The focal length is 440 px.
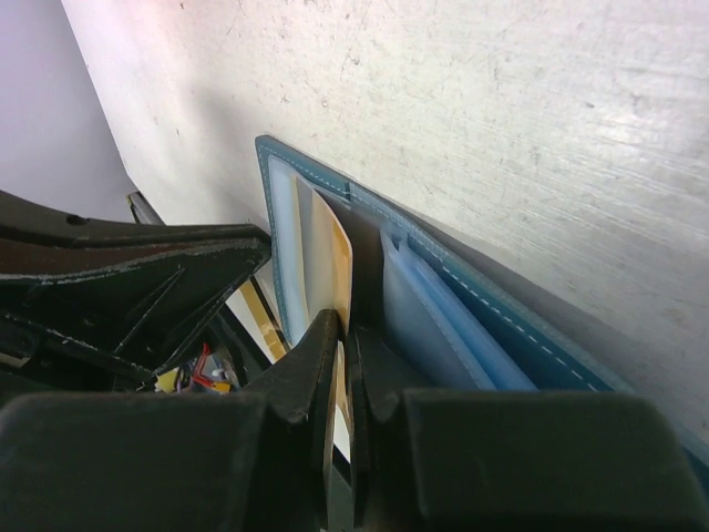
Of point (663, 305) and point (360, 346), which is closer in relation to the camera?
point (663, 305)

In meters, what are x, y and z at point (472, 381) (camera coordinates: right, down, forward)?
(0.022, 0.022, 0.080)

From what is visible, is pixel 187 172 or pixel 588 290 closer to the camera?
pixel 588 290

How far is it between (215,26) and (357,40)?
0.090 meters

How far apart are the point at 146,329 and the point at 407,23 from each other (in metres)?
0.171

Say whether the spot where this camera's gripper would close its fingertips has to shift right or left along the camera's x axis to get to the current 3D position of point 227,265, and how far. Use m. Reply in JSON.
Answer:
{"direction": "left", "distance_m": 0.052}

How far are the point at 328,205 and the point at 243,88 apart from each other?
6.9 cm

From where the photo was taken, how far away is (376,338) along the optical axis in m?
0.112

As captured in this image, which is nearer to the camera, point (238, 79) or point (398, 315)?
point (398, 315)

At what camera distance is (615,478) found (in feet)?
0.097

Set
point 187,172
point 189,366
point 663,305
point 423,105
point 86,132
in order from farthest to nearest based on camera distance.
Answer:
point 86,132, point 189,366, point 187,172, point 423,105, point 663,305

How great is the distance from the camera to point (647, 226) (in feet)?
0.206

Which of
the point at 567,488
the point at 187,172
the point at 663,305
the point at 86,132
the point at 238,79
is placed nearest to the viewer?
the point at 567,488

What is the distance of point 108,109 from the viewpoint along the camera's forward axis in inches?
19.50

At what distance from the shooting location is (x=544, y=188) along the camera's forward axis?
7.4 centimetres

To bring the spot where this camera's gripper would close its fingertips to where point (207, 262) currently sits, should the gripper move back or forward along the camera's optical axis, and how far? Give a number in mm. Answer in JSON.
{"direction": "forward", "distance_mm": 39}

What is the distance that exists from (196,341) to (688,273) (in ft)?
1.471

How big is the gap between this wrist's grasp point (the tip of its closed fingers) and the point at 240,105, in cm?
9.3

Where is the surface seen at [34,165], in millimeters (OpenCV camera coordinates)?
(-412, -128, 560)

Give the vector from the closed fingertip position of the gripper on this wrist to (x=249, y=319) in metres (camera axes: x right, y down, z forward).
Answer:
(-0.072, 0.021, 0.169)

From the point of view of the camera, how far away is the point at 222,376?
0.456 m

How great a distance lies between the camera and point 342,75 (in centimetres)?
10.9

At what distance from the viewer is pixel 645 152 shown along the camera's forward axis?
59 millimetres

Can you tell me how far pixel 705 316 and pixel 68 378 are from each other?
214 mm

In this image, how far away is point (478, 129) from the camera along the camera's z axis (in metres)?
0.081

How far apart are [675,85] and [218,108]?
177mm

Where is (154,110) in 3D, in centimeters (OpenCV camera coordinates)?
(-13.6, -10.6, 29.8)
